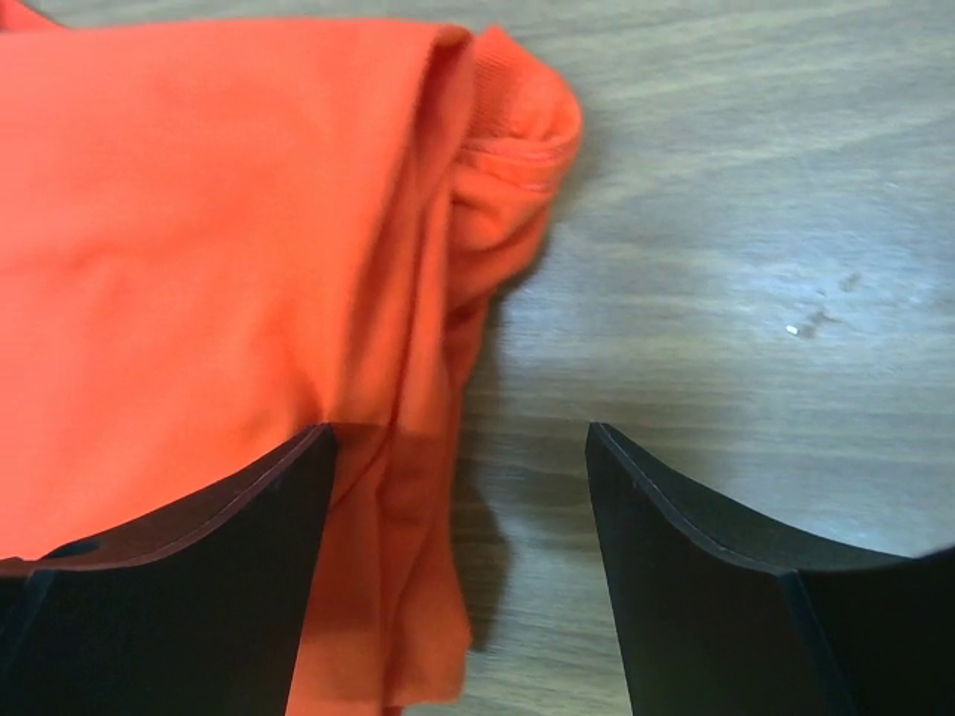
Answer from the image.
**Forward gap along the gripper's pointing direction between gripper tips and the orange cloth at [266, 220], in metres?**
Something like 0.041 m.

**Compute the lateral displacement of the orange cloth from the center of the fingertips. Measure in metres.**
0.048 m to the left, more or less.

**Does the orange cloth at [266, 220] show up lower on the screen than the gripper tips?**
No.

